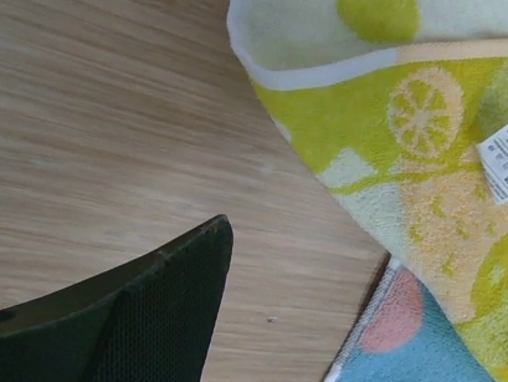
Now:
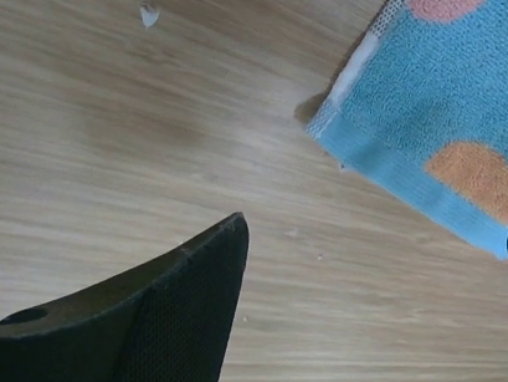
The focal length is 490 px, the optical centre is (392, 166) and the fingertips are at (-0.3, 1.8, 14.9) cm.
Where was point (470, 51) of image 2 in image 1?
[410, 362]
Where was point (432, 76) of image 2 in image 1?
[386, 381]
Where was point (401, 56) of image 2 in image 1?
[360, 374]
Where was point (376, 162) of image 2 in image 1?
out of view
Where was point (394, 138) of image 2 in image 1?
out of view
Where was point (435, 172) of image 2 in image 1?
out of view
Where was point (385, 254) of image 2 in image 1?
out of view
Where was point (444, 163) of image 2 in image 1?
out of view
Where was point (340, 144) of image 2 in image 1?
out of view
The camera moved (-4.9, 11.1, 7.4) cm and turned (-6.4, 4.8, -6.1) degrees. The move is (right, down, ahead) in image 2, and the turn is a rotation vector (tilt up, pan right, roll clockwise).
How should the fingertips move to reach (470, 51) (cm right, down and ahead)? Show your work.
Same point in image 1: (410, 362)
Lens distortion: small
Corrected for the turn = (410, 362) rotated by (6.4, -4.8, 6.1) degrees = (352, 300)
Disparity in y = 300 - 51 = 249 px
Pixels from centre = 300 - 166 = 134 px
Depth = (focal length × move down - pixels from centre × move ahead) / disparity = (490 × 11.1 - 134 × 7.4) / 249 = (5439 - 991.6) / 249 = 4447.4 / 249 = 17.9 cm
Right of the camera = (x - centre x) × depth / focal length = (470 - 392) × 17.9 / 490 = 2.8 cm
Down from the camera = (y - centre y) × depth / focal length = (51 - 166) × 17.9 / 490 = -4.2 cm
Offset = (right, down, depth) - fingertips = (2.8, -4.2, 17.9) - (-0.3, 1.8, 14.9) = (3.1, -6.0, 3.0) cm
Between the fingers? no
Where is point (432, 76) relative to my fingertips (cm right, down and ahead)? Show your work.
Same point in image 1: (386, 381)
Lens distortion: small
Corrected for the turn = (386, 381) rotated by (6.4, -4.8, 6.1) degrees = (327, 316)
Disparity in y = 316 - 76 = 240 px
Pixels from centre = 316 - 166 = 150 px
Depth = (focal length × move down - pixels from centre × move ahead) / disparity = (490 × 11.1 - 150 × 7.4) / 240 = (5439 - 1110) / 240 = 4329 / 240 = 18.0 cm
Right of the camera = (x - centre x) × depth / focal length = (432 - 392) × 18.0 / 490 = 1.5 cm
Down from the camera = (y - centre y) × depth / focal length = (76 - 166) × 18.0 / 490 = -3.3 cm
Offset = (right, down, depth) - fingertips = (1.5, -3.3, 18.0) - (-0.3, 1.8, 14.9) = (1.8, -5.1, 3.1) cm
Between the fingers? no
